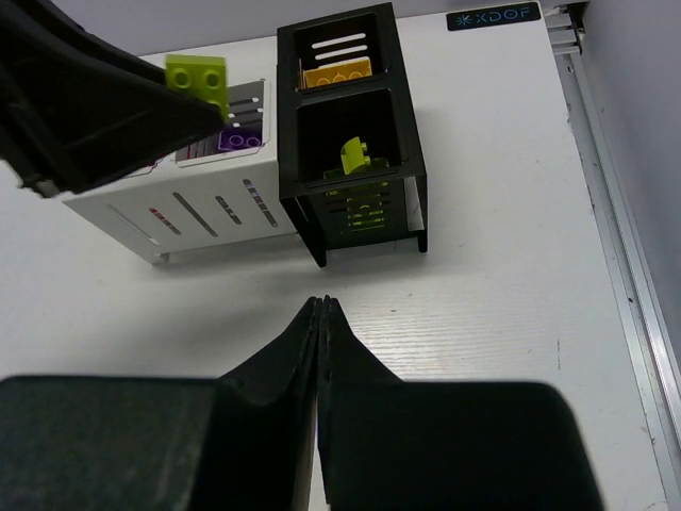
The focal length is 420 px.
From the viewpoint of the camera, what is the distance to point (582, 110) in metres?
0.463

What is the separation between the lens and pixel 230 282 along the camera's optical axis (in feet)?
1.414

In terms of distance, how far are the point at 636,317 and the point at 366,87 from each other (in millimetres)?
301

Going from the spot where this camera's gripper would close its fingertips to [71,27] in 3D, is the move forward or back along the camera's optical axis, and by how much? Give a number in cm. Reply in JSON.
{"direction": "forward", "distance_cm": 6.7}

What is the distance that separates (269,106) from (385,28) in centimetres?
12.2

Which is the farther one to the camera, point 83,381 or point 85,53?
point 85,53

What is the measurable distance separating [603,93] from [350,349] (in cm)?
52.0

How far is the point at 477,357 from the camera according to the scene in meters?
0.357

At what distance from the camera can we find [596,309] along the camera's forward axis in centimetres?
35.4

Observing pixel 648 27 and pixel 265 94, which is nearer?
pixel 265 94

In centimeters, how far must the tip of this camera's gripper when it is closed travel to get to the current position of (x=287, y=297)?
26.8

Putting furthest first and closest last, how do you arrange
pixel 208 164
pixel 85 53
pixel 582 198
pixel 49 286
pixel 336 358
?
1. pixel 49 286
2. pixel 582 198
3. pixel 208 164
4. pixel 85 53
5. pixel 336 358

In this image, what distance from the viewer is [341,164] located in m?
0.402

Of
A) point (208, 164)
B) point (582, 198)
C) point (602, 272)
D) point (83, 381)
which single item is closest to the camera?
point (83, 381)

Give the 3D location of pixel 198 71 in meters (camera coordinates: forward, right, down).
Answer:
(0.220, -0.076, -0.101)

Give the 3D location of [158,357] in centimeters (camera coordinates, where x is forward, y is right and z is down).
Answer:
(41.3, -18.2, 9.5)

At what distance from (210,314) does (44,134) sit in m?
0.252

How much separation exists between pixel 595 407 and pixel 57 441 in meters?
0.382

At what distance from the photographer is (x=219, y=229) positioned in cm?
40.2

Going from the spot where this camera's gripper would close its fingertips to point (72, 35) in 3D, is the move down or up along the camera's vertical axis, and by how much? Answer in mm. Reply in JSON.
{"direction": "up", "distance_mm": 134}

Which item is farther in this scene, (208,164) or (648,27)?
(648,27)

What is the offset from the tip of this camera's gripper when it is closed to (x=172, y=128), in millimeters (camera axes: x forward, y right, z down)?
(73, -84, -88)

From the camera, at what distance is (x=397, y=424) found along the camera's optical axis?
32 millimetres

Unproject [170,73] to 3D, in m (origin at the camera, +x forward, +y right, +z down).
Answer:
(0.218, -0.090, -0.099)

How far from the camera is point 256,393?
2.78 inches

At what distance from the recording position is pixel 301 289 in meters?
0.413

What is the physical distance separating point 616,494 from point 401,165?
0.285 m
